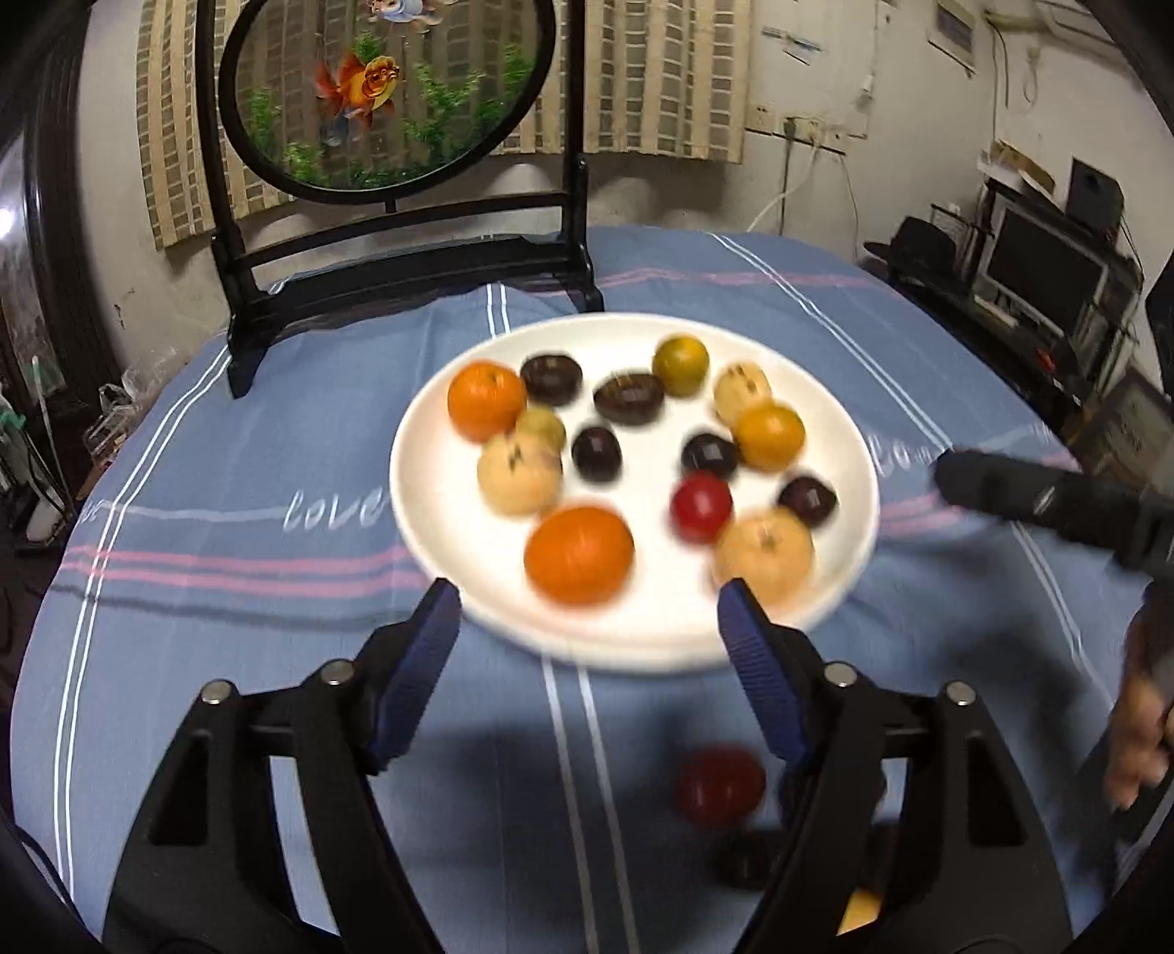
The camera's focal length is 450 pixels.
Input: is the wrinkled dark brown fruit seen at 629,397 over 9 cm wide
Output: no
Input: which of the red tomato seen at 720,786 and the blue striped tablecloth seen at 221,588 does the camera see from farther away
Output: the blue striped tablecloth
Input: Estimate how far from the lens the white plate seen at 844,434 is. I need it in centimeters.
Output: ~22.9 cm
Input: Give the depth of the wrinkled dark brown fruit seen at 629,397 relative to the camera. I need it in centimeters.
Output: ~25.7 cm
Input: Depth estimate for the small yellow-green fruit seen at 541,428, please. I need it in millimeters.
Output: ~231 mm
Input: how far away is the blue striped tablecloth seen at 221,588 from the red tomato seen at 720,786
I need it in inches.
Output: ~9.6 in
